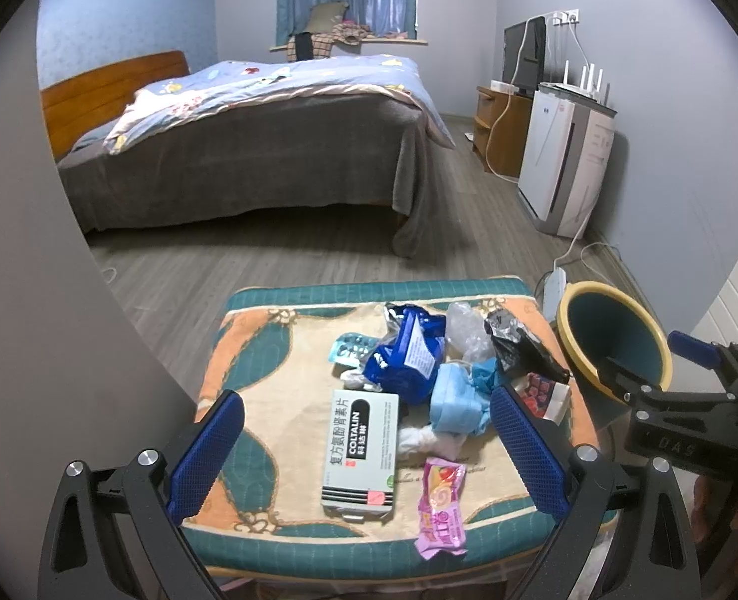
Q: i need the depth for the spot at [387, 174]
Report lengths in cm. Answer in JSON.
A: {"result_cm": 82.3}
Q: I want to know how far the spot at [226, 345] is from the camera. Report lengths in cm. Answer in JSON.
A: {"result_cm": 40.8}
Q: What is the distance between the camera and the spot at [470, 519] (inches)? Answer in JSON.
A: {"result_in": 9.6}
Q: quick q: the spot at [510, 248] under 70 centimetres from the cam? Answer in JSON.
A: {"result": false}
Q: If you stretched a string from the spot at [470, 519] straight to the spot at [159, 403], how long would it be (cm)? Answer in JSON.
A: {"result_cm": 41.3}
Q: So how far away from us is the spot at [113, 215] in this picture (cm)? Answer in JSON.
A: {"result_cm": 102.5}
